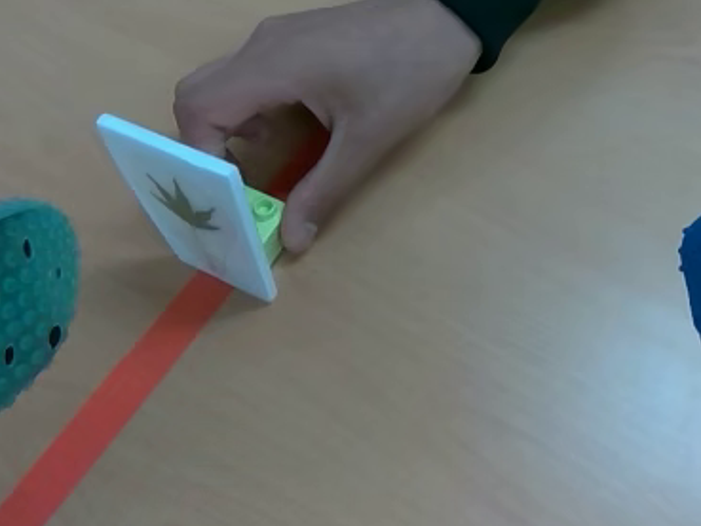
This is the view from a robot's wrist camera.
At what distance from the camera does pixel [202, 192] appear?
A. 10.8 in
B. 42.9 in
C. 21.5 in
A. 10.8 in
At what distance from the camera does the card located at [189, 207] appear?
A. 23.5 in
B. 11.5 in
B. 11.5 in
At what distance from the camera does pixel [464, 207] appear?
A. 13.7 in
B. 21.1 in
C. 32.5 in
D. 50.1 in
A. 13.7 in
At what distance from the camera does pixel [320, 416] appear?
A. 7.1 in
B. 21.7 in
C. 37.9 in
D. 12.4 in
D. 12.4 in
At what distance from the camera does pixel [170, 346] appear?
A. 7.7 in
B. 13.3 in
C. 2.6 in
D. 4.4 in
B. 13.3 in
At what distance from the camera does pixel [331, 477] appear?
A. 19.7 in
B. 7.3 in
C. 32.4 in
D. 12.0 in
D. 12.0 in
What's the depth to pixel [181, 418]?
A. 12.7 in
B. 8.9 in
A. 12.7 in
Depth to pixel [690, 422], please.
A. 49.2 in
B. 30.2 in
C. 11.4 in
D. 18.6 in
C. 11.4 in
